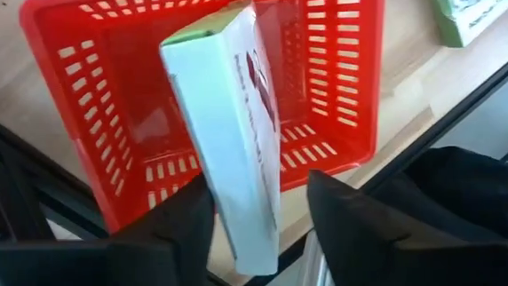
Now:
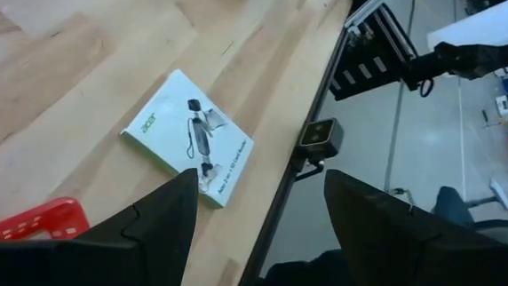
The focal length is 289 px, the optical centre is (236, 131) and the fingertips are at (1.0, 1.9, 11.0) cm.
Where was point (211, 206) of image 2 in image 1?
[446, 41]
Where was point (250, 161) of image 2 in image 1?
out of view
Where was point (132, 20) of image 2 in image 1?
out of view
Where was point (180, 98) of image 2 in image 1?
out of view
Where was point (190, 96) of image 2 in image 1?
out of view
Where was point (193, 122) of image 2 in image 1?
out of view
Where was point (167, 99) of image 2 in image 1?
out of view
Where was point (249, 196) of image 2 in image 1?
[486, 47]
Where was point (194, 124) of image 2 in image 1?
out of view
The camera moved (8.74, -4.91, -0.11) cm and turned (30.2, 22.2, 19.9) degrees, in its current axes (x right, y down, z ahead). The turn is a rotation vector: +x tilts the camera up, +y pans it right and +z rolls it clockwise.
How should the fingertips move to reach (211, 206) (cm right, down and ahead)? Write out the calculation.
Same point in image 1: (446, 41)
Lens distortion: small
With the camera's turn undone = (446, 41) rotated by (-30.2, -22.2, -19.9) degrees = (291, 162)
Shift in x = 291 - 211 = 80 px
Pixels from centre = 291 - 236 = 55 px
Depth = (focal length × move right - pixels from centre × move ahead) / shift = (289 × 8.74 - 55 × (-0.11)) / 80 = (2525.86 - (-6.05)) / 80 = 2531.91 / 80 = 31.6 cm
Right of the camera = (x - centre x) × depth / focal length = (211 - 236) × 31.6 / 289 = -2.7 cm
Down from the camera = (y - centre y) × depth / focal length = (206 - 131) × 31.6 / 289 = 8.2 cm
Offset = (right, down, depth) - fingertips = (-2.7, 8.2, 31.6) - (1.0, 1.9, 11.0) = (-3.7, 6.3, 20.6) cm
Between the fingers? no
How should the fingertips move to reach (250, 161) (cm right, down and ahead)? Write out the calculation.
Same point in image 1: out of view, so can't triangulate
Estimated depth ≈ 37.3 cm
Right of the camera = (x - centre x) × depth / focal length = (250 - 236) × 37.3 / 289 = 1.8 cm
Down from the camera = (y - centre y) × depth / focal length = (161 - 131) × 37.3 / 289 = 3.9 cm
Offset = (right, down, depth) - fingertips = (1.8, 3.9, 37.3) - (1.0, 1.9, 11.0) = (0.8, 2.0, 26.3) cm
Between the fingers? no
